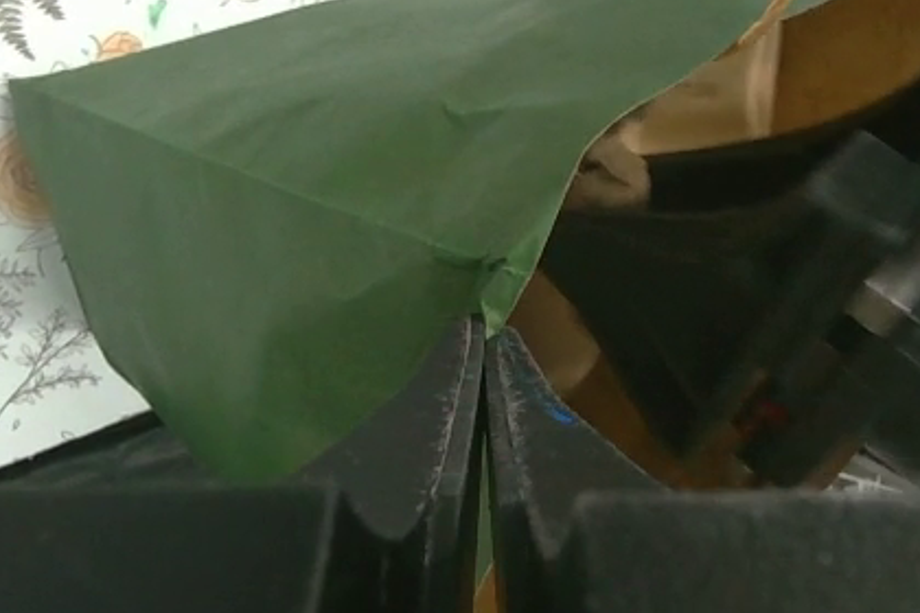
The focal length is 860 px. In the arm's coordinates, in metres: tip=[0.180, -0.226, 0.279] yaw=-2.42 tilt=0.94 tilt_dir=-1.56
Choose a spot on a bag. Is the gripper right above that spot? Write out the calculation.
Bag: at (292, 193)
Going straight down, the gripper lands at: (48, 171)
Gap right in the image ≈ -0.008 m (as if seen from straight overhead; perspective puts the point's pixel right of the landing spot)
Gap up in the image ≈ 0.019 m (as if seen from straight overhead; perspective puts the point's pixel below the landing spot)
Image right, in the arm's axes = (cos(yaw), sin(yaw)) = (cos(-2.42), sin(-2.42)) = (-0.751, -0.661)
Image up, in the arm's axes = (-sin(yaw), cos(yaw)) = (0.661, -0.751)
Move = gap right · image right + gap up · image up = -0.008 · (-0.751, -0.661) + 0.019 · (0.661, -0.751) = (0.019, -0.009) m
New position = tip + move = (0.180, -0.226) + (0.019, -0.009) = (0.199, -0.235) m
Distance to move = √(0.019² + (-0.009)²) = 0.021 m
Lined up (within 0.02 m)? 0.021 ≥ 0.02, so no
